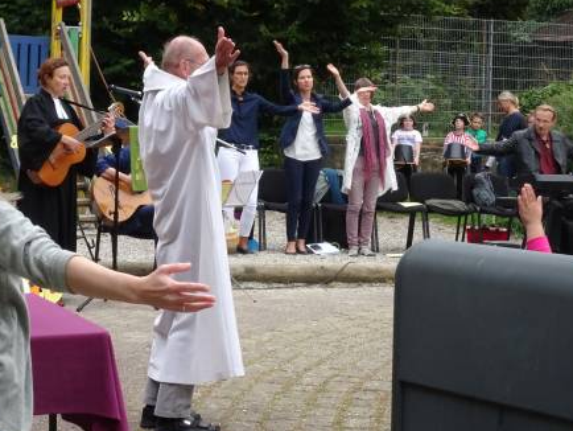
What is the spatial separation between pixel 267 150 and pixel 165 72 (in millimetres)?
18408

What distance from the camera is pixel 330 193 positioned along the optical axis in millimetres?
15675

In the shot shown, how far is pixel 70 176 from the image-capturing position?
1069 centimetres

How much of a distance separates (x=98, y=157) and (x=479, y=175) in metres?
4.36

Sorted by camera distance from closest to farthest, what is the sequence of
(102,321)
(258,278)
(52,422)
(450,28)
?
1. (52,422)
2. (102,321)
3. (258,278)
4. (450,28)

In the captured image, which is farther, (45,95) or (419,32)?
(419,32)

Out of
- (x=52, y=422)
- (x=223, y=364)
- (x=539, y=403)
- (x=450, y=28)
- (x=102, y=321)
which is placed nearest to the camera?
(x=539, y=403)

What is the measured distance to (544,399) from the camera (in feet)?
11.5

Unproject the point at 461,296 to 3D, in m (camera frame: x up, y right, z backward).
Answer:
(-0.22, 0.47, -3.69)

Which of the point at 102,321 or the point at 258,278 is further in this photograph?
the point at 258,278

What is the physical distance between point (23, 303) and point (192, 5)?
22.2 metres

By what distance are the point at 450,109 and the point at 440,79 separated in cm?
53

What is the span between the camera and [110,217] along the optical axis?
12286 mm

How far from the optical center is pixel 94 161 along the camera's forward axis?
1097cm

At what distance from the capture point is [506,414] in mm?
3619

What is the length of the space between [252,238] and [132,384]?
22.6 feet

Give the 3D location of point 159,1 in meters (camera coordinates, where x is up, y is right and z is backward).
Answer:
(4.04, -2.41, -25.91)

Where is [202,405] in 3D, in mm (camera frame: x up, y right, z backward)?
(-1035, -458, -7516)

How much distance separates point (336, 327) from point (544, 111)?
3618mm

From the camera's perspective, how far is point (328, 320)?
10.6 m

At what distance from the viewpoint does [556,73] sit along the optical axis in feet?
78.1

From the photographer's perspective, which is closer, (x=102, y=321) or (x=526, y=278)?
(x=526, y=278)

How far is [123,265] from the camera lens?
12.9m
